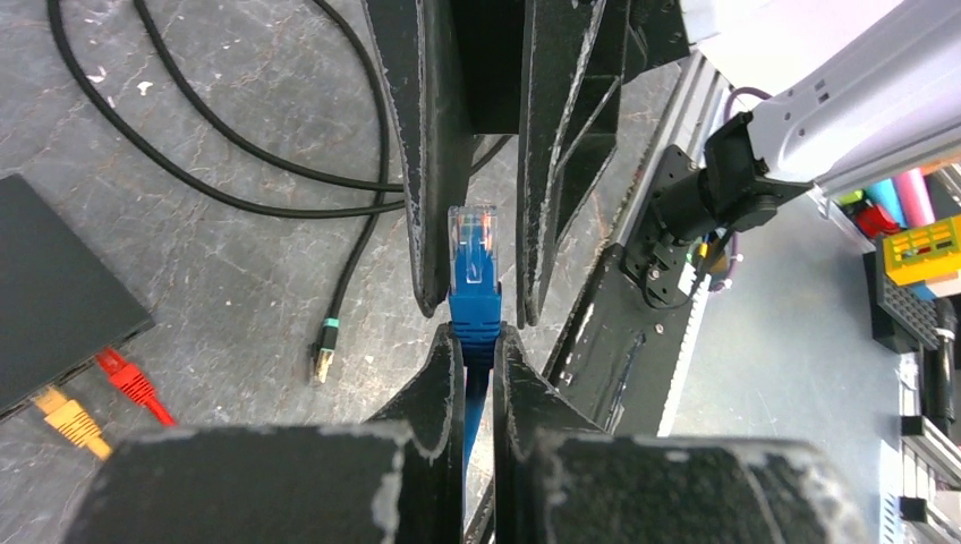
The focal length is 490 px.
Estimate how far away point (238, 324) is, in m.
0.31
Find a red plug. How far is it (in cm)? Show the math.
Pixel: (128, 379)
Opposite edges: (98, 355), (164, 406)
Span in pixels = sqrt((164 - 98)**2 + (406 - 355)**2) = 83 px
Real span ~ 4.2 cm
Distance = focal length * real span / span in pixels = 490 * 4.2 / 83 = 24.8 cm
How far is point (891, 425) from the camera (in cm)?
64.8
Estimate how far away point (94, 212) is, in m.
0.29
